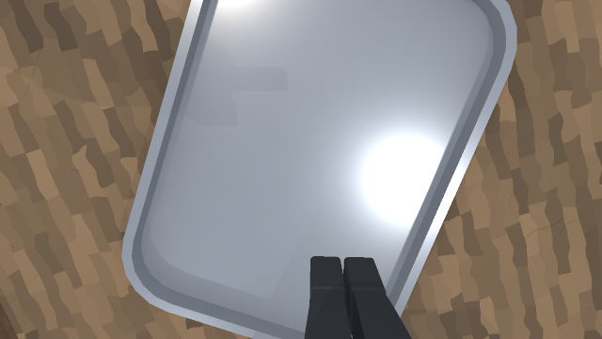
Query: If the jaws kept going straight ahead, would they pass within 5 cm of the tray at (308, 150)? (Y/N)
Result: Y
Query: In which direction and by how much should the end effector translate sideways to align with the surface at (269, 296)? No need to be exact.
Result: left by 4 cm
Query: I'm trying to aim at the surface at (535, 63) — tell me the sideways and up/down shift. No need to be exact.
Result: right by 13 cm and up by 7 cm
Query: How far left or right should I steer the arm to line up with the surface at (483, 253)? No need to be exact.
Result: right by 11 cm
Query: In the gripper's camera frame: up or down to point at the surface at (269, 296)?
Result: down
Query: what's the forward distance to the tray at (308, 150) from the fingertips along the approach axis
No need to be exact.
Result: 14 cm
